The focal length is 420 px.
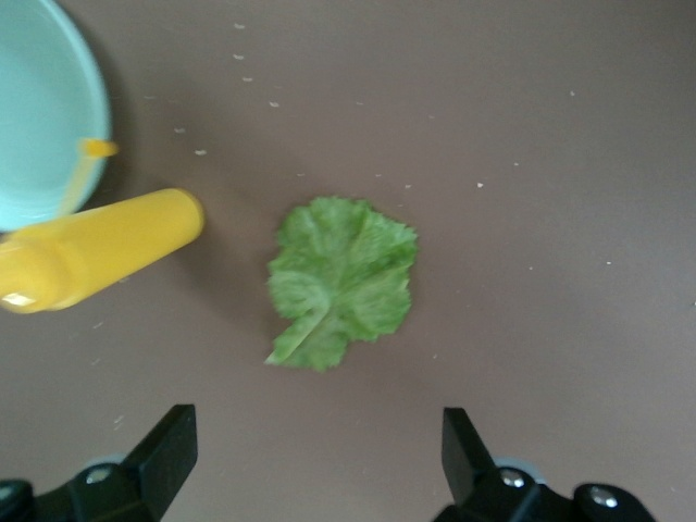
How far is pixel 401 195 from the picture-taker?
318mm

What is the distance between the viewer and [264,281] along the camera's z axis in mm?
358

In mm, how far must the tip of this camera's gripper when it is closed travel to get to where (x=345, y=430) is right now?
249

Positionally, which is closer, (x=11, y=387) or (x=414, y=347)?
(x=414, y=347)

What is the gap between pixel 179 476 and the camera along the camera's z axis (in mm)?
136

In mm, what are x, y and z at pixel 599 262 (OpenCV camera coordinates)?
(186, 0, 312)

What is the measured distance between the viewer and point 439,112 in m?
0.296

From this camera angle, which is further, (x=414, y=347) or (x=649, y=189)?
(x=414, y=347)

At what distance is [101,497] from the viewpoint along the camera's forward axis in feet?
0.319

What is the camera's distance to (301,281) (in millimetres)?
335

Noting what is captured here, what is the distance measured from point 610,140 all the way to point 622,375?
0.187m

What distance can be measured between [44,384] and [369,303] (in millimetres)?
357

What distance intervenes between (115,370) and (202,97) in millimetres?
276

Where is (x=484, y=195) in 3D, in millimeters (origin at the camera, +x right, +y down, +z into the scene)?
(98, -50, 309)

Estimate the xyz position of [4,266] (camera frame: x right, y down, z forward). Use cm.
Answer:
(-16.9, 0.2, 20.4)

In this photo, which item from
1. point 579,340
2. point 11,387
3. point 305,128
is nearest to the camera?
point 305,128

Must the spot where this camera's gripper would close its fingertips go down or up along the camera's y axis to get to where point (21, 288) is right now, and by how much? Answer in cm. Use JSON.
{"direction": "up", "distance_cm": 4.7}

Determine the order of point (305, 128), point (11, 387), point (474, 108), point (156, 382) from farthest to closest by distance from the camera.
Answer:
point (11, 387) > point (156, 382) > point (305, 128) > point (474, 108)

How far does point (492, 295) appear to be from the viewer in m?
0.332

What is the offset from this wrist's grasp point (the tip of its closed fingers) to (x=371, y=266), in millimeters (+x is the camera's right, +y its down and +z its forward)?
(27, -57, 167)

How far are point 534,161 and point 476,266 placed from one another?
8.7 cm

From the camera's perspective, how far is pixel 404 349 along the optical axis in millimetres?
359

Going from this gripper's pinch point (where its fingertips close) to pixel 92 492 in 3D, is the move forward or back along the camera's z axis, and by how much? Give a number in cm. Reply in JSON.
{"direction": "back", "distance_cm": 6.5}

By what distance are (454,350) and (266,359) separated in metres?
0.166

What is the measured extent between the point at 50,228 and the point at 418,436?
0.327m

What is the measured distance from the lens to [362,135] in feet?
1.011

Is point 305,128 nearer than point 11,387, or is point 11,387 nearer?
point 305,128
